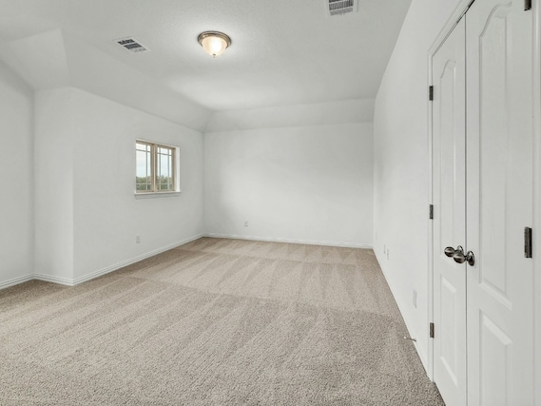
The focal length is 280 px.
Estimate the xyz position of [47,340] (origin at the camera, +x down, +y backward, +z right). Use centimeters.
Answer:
(109, -212, -176)

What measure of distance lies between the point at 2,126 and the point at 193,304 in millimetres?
3009

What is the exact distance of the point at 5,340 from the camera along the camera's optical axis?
2.10 meters

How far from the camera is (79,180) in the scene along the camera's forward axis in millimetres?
3378

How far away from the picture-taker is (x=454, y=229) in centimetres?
145

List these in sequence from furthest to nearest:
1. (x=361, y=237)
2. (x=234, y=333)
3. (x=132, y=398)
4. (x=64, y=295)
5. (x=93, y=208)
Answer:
1. (x=361, y=237)
2. (x=93, y=208)
3. (x=64, y=295)
4. (x=234, y=333)
5. (x=132, y=398)

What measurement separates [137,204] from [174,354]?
2.97m

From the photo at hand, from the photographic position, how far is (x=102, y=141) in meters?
3.69

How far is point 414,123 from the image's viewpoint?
7.12 feet

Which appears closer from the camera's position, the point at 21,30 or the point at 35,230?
the point at 21,30

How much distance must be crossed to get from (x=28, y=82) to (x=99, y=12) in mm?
1720

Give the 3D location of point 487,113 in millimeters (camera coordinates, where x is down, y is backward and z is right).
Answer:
(-347, -1123, 838)

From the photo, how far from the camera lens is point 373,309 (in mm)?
2805

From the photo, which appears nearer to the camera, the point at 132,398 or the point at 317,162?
the point at 132,398

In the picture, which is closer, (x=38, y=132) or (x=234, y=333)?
(x=234, y=333)

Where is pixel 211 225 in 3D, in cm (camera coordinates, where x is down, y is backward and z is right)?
(53, -648, -139)

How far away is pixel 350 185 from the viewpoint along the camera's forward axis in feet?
18.6

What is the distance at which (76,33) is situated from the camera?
273cm

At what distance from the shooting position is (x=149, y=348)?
6.75 ft

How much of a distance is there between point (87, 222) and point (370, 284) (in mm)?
3677

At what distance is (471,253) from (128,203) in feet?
13.9

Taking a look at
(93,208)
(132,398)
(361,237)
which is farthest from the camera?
(361,237)

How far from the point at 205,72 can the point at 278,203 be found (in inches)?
122
